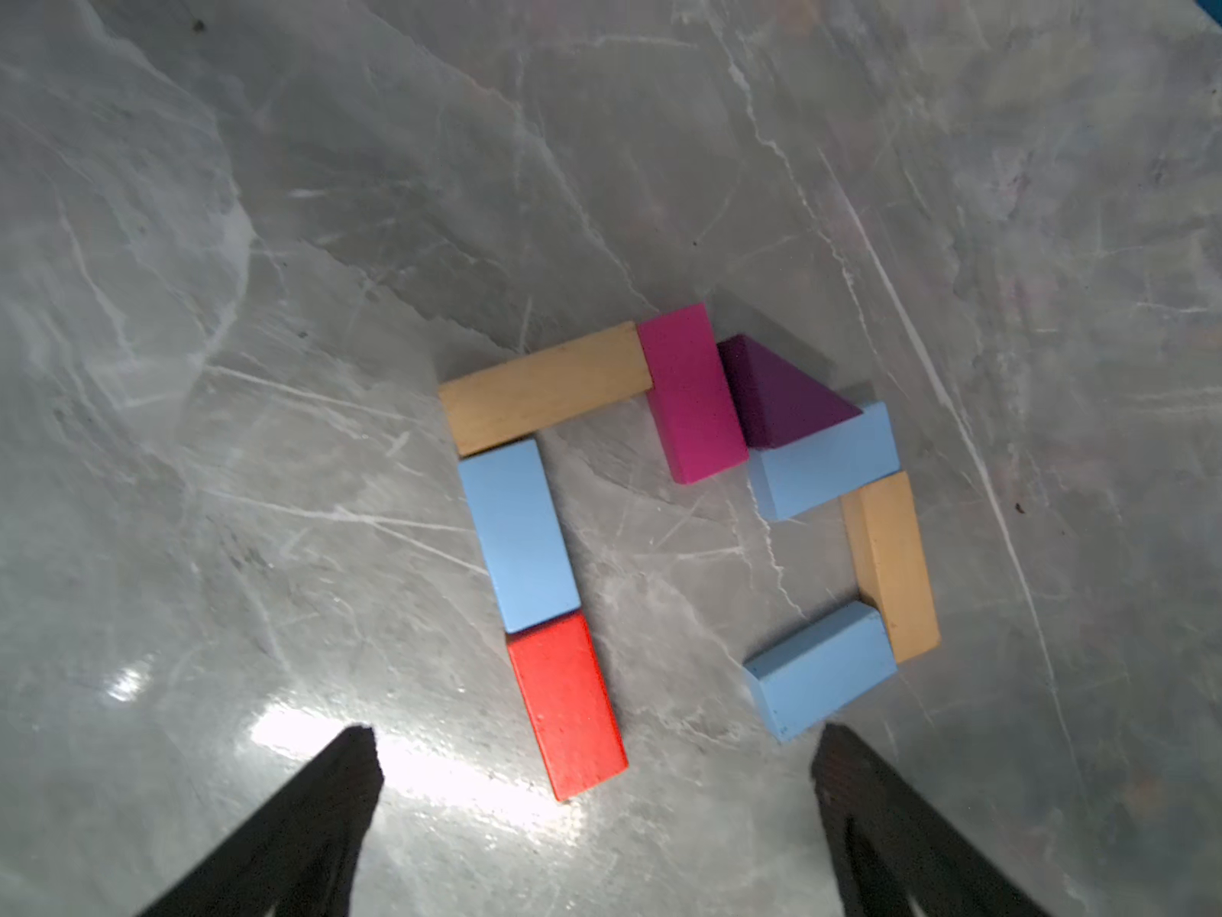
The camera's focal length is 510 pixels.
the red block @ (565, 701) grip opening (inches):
1.2
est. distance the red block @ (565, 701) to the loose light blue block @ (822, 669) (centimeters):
10.7
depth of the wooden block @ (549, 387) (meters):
0.186
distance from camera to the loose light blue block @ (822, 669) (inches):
8.4
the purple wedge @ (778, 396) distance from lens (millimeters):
190
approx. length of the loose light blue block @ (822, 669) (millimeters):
65
